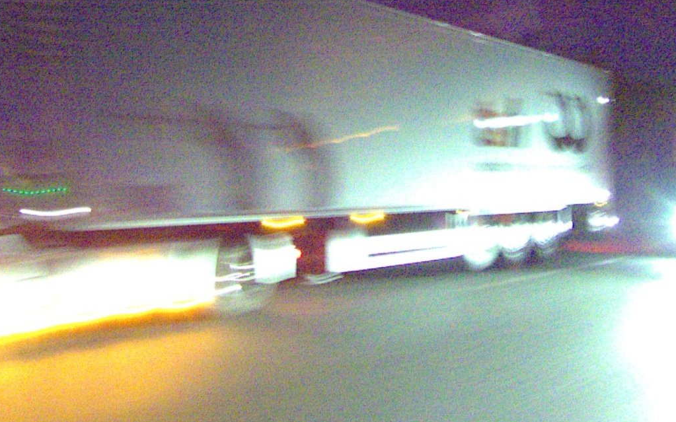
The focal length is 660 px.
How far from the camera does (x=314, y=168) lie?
27.2ft

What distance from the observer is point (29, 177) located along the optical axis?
5624 mm

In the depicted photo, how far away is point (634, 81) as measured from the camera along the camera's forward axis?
75912 millimetres

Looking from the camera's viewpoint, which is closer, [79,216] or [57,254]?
[57,254]

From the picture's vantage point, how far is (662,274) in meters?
12.2

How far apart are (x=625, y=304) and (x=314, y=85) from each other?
4.68 meters

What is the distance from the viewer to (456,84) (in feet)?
35.9

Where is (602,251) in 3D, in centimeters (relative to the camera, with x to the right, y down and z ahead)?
(577, 85, 1585)

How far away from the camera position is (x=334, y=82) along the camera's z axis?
28.5 ft

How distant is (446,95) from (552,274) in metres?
3.45

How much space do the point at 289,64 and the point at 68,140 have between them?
308cm

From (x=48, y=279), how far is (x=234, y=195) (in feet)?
7.82

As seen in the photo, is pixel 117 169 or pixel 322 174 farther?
pixel 322 174

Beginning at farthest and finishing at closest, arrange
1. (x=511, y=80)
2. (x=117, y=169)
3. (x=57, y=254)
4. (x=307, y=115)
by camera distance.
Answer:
(x=511, y=80) > (x=307, y=115) > (x=117, y=169) > (x=57, y=254)

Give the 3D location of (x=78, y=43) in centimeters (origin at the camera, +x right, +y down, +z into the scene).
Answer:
(-259, -161, 620)

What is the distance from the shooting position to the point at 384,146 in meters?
9.55

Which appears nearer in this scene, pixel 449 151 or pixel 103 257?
pixel 103 257

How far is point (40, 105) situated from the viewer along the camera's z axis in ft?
18.6

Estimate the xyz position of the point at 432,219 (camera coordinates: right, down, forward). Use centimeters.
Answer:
(185, 16, 1378)

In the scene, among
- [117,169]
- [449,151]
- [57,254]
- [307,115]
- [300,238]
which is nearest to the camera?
[57,254]

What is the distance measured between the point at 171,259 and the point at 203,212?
0.60 meters

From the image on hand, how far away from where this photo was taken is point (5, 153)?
5423mm

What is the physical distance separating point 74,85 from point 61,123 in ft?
1.82
